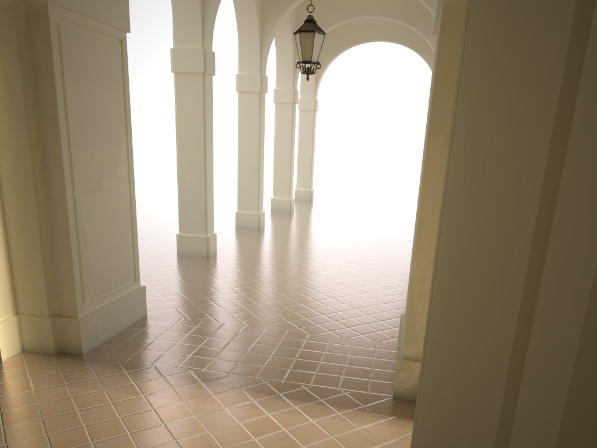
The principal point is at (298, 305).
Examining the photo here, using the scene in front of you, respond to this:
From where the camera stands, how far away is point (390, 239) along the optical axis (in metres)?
13.7

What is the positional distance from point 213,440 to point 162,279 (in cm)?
519

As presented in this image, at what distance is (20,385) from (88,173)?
237 centimetres

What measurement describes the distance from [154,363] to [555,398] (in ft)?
18.7

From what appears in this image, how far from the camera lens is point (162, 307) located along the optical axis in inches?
298

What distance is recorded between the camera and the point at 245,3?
1233 centimetres

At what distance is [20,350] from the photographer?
5851mm

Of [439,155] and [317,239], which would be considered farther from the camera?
[317,239]

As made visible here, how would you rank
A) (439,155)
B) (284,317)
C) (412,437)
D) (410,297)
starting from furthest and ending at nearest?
(284,317), (410,297), (439,155), (412,437)

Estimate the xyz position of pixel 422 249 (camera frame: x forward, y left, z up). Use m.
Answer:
(4.72, -1.15, 0.52)

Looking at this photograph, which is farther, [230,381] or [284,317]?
[284,317]

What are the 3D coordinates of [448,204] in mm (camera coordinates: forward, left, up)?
(1320, -388, 261)

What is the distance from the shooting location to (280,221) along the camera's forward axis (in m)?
15.8

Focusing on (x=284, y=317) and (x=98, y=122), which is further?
(x=284, y=317)

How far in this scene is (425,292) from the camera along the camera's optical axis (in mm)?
4830

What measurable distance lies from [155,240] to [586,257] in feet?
41.3

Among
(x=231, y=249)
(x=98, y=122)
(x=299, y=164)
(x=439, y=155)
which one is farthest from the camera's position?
(x=299, y=164)

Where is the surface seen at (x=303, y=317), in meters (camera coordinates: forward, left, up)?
(7.38, -0.07, -0.18)

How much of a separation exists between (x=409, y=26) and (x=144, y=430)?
1556cm

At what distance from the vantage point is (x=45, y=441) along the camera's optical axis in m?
4.20

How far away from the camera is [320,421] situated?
468cm

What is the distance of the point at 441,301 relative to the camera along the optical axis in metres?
1.23

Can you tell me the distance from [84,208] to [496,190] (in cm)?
575
